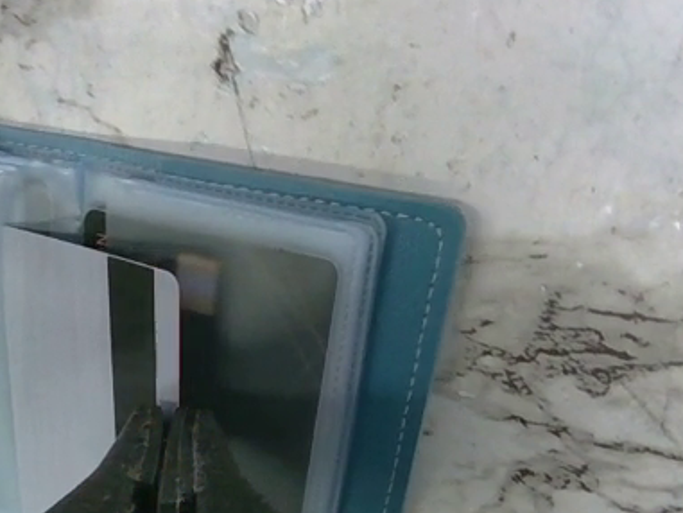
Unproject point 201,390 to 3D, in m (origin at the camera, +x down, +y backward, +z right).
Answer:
(0.028, -0.162, -0.030)

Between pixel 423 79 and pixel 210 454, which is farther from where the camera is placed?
pixel 423 79

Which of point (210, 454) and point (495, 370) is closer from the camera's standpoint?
point (210, 454)

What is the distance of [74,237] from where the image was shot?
0.161 m

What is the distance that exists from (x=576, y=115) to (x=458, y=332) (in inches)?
1.70

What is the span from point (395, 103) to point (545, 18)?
27mm

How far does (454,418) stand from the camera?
6.17 inches

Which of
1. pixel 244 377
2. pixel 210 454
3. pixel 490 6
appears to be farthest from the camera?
pixel 244 377

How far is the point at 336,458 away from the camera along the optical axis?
0.158m

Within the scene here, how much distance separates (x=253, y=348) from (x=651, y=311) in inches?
2.85

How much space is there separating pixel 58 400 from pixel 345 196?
0.259ft

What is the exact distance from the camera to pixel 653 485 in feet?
0.493

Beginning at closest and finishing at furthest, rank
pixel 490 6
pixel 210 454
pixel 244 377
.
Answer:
1. pixel 210 454
2. pixel 490 6
3. pixel 244 377

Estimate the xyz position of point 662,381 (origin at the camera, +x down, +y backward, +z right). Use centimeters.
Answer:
(2.2, -14.6, 5.5)

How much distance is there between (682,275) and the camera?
141 mm

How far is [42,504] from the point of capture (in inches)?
6.90

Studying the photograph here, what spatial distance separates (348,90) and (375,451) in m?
0.070

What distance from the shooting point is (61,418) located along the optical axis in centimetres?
16.7

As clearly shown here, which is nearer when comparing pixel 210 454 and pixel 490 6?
pixel 210 454

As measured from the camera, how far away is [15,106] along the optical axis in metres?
0.164

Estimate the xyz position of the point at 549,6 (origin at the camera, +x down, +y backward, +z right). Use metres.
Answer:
(-0.040, -0.136, 0.032)

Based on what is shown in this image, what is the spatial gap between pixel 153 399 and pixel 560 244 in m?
0.083

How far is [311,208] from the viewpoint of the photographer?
15.0cm
